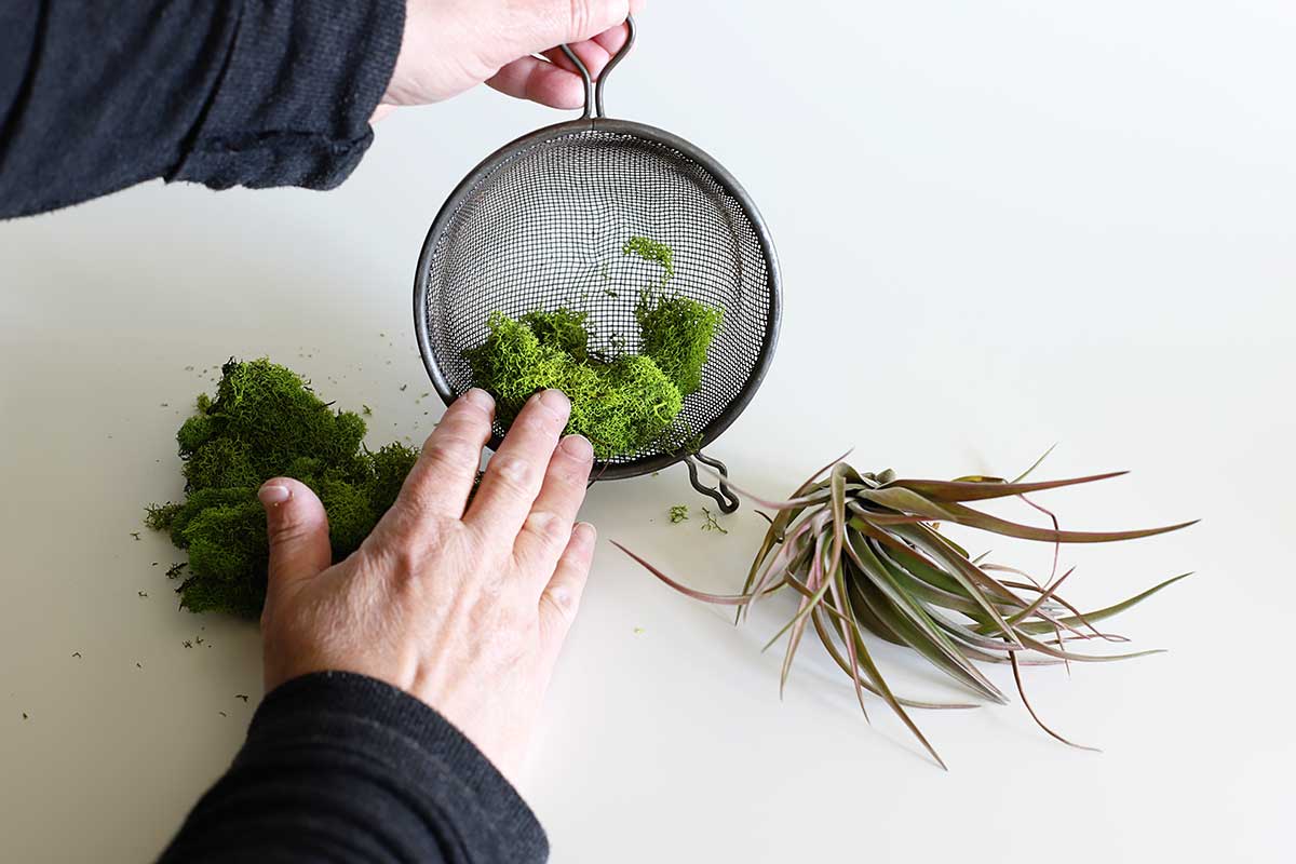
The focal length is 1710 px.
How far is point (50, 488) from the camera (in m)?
0.633
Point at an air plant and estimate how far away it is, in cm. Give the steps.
Position in the image: (919, 582)
Edge pixels: (620, 547), (1187, 574)
Size in the image = √((1187 − 620)² + (574 − 547)²) = 568 px
Actual size ≈ 19.4 cm
Distance from the camera = focal length × actual size ÷ size in the image = 1710 × 19.4 ÷ 568 = 58.4 cm
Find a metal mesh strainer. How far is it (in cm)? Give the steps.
Position in the image: (582, 261)
Edge pixels: (442, 212), (780, 309)
Size in the image = √((780 − 442)² + (309 − 212)²) = 352 px
Actual size ≈ 13.1 cm
Distance from the camera = focal length × actual size ÷ size in the image = 1710 × 13.1 ÷ 352 = 63.6 cm
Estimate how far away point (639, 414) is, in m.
0.611
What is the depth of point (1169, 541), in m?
0.634
